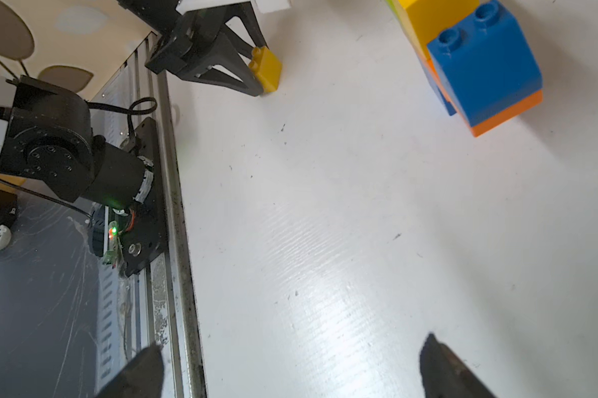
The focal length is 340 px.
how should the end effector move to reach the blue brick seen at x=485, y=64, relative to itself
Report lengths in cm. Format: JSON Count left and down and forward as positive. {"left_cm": -8.5, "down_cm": -6.3, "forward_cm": 8.8}
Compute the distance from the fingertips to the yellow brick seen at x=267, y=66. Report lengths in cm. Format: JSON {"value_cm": 27.6}
